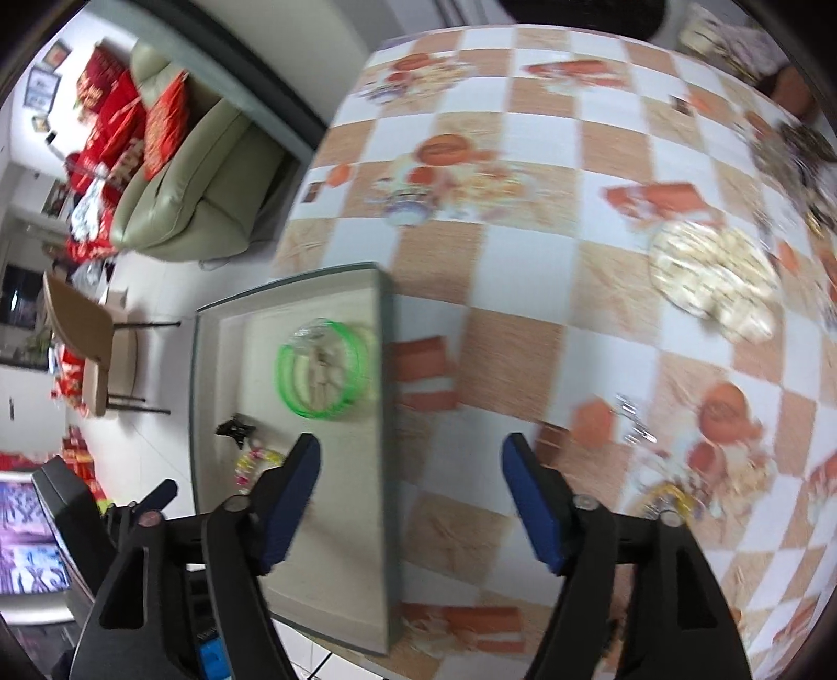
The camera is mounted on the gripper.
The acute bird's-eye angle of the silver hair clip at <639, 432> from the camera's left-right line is 55°.
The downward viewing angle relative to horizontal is 68°.
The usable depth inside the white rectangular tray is 3.0 centimeters.
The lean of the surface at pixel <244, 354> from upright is 89°.
